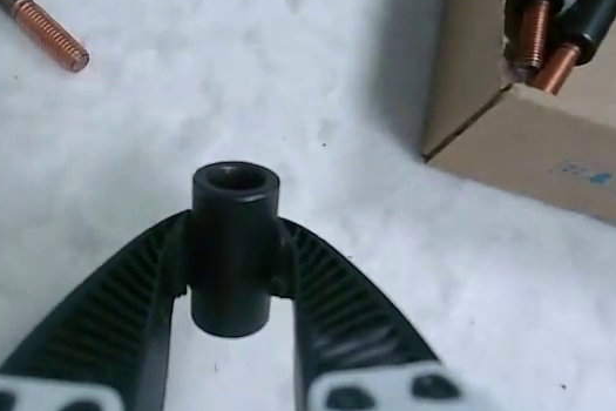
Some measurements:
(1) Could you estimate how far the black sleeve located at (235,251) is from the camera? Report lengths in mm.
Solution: 114
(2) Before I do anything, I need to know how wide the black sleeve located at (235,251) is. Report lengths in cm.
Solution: 2
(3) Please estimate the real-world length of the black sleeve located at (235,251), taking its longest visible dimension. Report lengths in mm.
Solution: 40
